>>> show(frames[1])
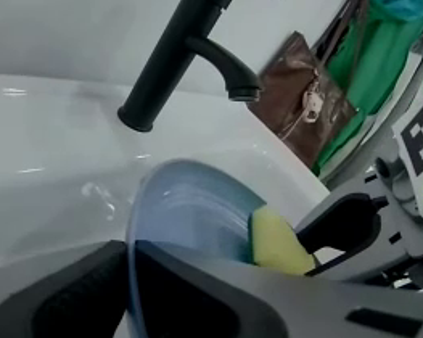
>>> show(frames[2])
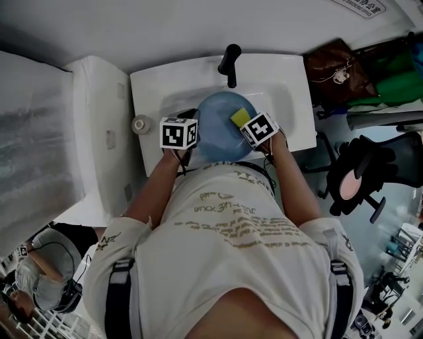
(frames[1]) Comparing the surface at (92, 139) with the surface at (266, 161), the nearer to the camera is the surface at (92, 139).
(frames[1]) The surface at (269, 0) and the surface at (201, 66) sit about 0.185 metres from each other.
